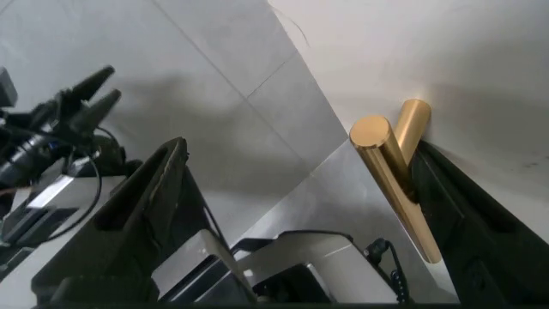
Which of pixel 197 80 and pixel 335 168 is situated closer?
pixel 197 80

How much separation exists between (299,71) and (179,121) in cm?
29.5

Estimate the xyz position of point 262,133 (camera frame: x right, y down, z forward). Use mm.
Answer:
(-30, -55, 718)

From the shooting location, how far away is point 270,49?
23.19 inches

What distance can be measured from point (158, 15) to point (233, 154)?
0.358m

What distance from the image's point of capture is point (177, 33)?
0.506 meters

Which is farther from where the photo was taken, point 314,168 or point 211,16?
point 314,168

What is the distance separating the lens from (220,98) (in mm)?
614

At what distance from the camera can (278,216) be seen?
0.960 m

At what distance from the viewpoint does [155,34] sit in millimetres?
492

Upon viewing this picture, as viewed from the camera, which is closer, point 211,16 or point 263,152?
point 211,16

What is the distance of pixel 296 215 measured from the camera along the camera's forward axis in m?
0.925

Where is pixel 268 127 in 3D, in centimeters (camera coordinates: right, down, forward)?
(-1.5, -7.0, 71.4)

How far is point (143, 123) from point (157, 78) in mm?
106

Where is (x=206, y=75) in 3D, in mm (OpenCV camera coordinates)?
(-140, -162, 572)

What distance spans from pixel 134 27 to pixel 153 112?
0.166 meters

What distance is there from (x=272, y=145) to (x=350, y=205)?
306mm

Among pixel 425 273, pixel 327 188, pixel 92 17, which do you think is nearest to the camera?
pixel 92 17

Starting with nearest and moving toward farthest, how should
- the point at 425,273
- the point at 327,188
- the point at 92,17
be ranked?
1. the point at 92,17
2. the point at 425,273
3. the point at 327,188

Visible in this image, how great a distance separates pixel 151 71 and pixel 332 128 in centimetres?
49.2

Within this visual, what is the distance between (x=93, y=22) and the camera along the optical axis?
0.452 m

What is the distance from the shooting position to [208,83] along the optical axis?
0.584 m

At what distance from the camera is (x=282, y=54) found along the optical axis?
607 millimetres
